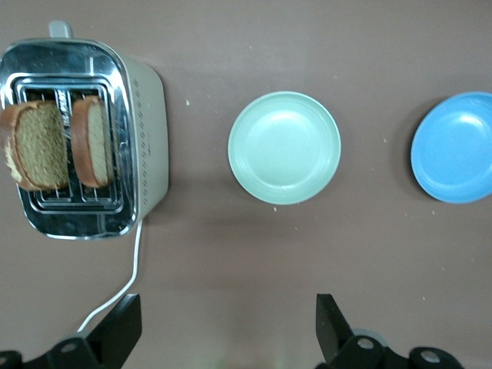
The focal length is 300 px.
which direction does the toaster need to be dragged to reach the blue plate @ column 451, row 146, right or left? right
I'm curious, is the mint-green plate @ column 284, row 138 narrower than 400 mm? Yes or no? Yes
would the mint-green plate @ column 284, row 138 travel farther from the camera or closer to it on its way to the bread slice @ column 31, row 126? closer
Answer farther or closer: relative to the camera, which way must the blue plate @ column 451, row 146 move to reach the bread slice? closer
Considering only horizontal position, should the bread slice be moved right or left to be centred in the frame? right
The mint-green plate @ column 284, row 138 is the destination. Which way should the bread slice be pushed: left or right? right
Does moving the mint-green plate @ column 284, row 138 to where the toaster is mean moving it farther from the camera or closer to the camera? closer
